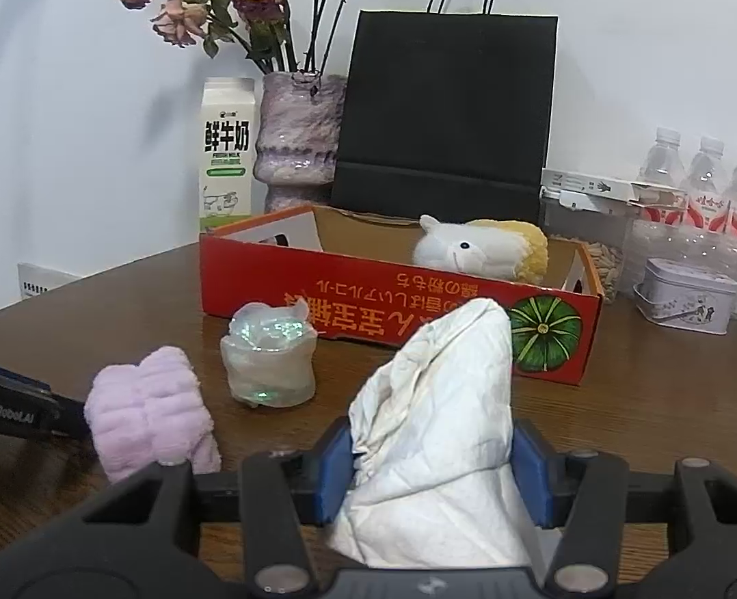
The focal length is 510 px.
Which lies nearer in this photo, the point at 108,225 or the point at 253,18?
the point at 253,18

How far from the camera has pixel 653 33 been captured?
0.530 m

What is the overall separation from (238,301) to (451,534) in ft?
1.152

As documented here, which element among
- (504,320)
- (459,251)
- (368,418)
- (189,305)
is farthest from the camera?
(189,305)

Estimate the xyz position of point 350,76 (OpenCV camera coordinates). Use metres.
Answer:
(-0.029, -0.279, 0.596)

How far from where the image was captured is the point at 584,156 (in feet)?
2.018

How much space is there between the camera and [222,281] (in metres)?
0.424

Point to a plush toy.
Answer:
(480, 243)

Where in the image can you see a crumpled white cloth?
(434, 431)

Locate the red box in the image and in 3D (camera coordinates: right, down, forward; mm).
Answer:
(399, 294), at (23, -4, 373)

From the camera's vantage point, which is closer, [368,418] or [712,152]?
[368,418]

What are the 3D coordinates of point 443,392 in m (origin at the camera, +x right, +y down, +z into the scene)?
(0.020, 0.025, 0.134)

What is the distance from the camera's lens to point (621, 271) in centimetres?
54.8

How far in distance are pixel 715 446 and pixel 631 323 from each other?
0.248 m

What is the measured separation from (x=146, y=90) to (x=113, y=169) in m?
0.178

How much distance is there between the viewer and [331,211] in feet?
2.030

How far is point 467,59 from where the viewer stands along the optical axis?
535 mm

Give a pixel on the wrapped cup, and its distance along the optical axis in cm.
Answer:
(268, 360), 28.1 cm

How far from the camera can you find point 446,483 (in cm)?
11.2

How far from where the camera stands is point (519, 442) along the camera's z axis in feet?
0.385

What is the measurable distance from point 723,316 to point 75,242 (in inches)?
47.78
